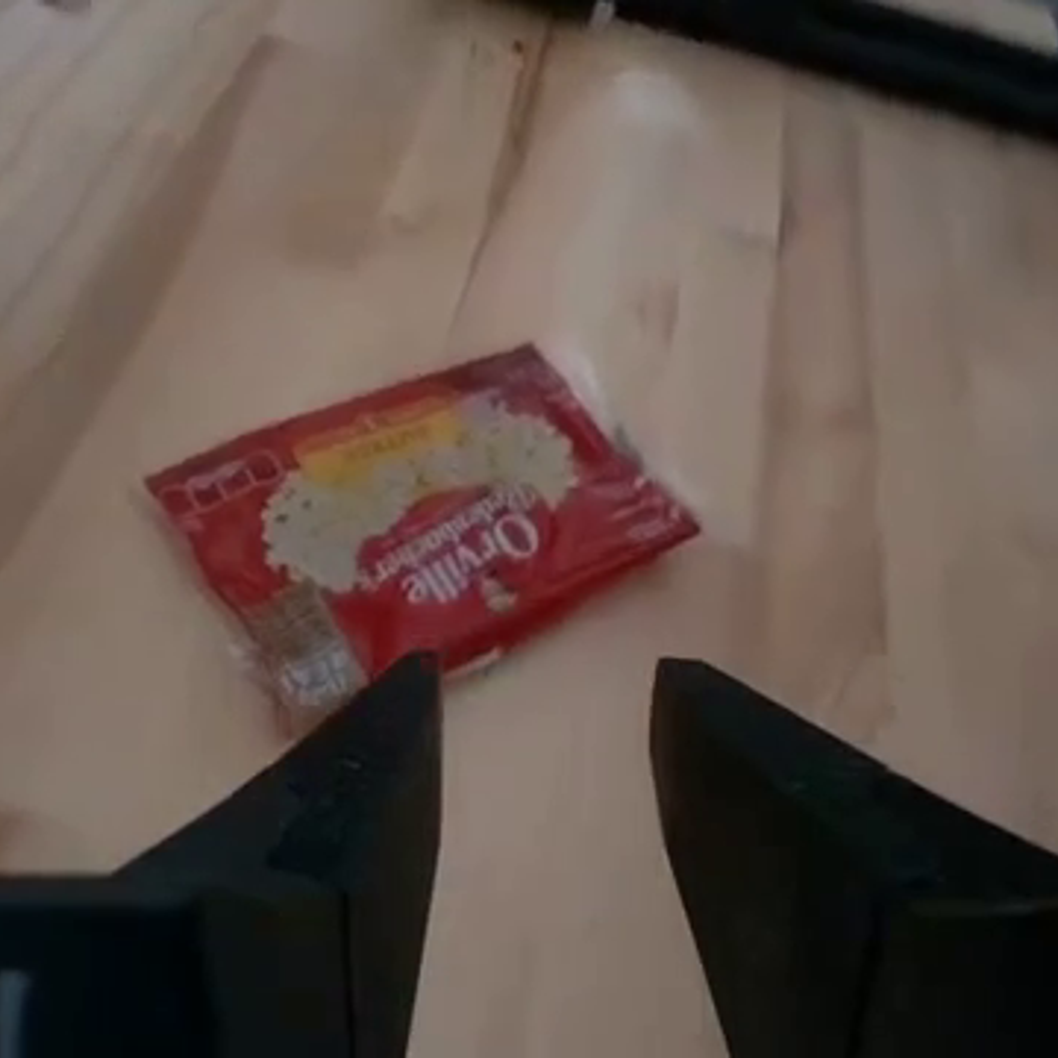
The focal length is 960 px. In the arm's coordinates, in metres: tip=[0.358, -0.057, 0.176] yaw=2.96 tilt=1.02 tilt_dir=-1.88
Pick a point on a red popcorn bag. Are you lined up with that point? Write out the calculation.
Red popcorn bag: at (415, 536)
Where the gripper would land, going straight down: (384, 1022)
Error right in the picture ~ -0.001 m
Error up in the picture ~ 0.143 m
Picture right, in the arm's axes = (cos(yaw), sin(yaw)) = (cos(2.96), sin(2.96)) = (-0.984, 0.181)
Picture up, in the arm's axes = (-sin(yaw), cos(yaw)) = (-0.181, -0.984)
Move = error right * picture right + error up * picture up = -0.001 * (-0.984, 0.181) + 0.143 * (-0.181, -0.984) = (-0.025, -0.141) m
Target = tip + move = (0.358, -0.057) + (-0.025, -0.141) = (0.333, -0.198) m
Length of the move = sqrt((-0.025)**2 + (-0.141)**2) = 0.143 m
Lined up (within 0.02 m)? 0.143 >= 0.02, so no
